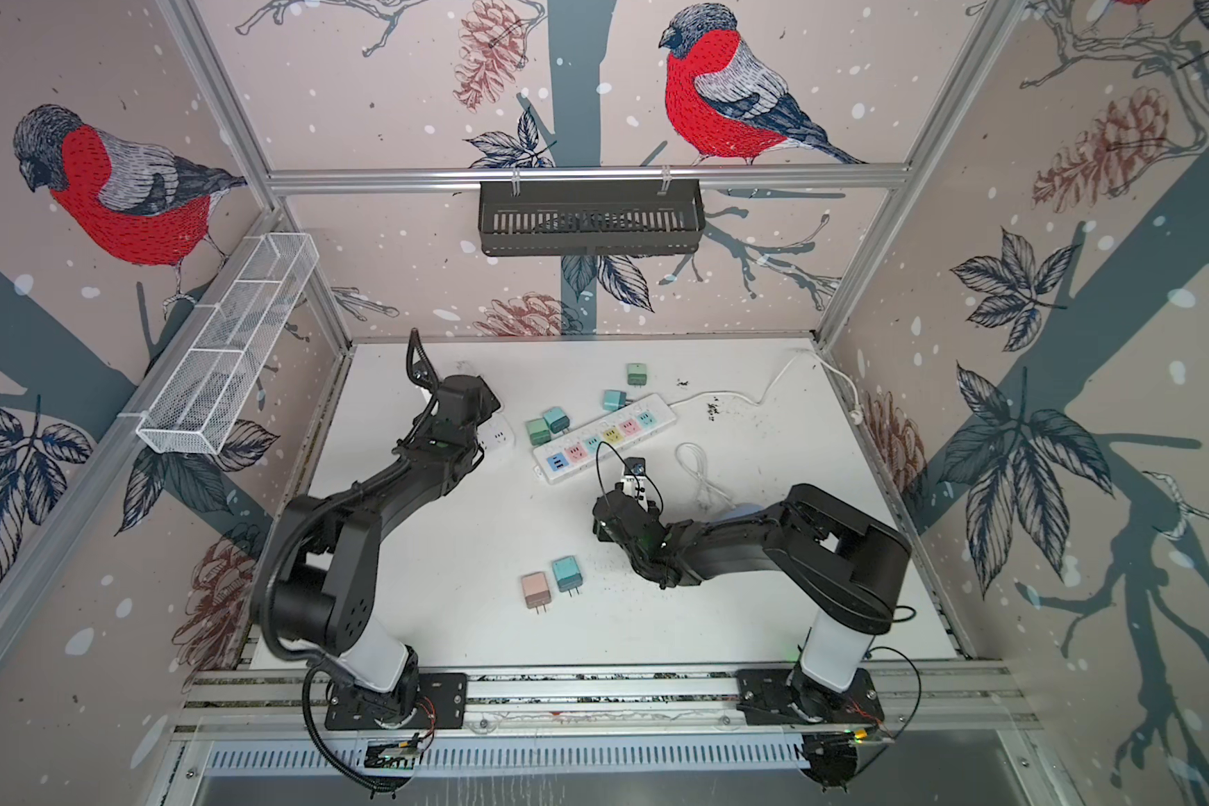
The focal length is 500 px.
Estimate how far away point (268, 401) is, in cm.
98.4
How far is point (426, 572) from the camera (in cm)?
87.7
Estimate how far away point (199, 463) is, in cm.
80.0
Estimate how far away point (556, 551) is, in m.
0.910
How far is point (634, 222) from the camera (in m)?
1.075
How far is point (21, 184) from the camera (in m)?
0.547
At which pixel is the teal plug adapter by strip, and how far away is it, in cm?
(612, 400), 109.0 cm
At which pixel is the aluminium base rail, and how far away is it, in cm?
(501, 713), 74.2 cm
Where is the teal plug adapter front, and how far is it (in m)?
(568, 576), 0.845 m
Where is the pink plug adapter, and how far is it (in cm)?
(535, 585), 84.5 cm
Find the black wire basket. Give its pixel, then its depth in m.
(557, 218), 1.078 m
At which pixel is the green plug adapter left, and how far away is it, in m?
(538, 433), 1.044 m
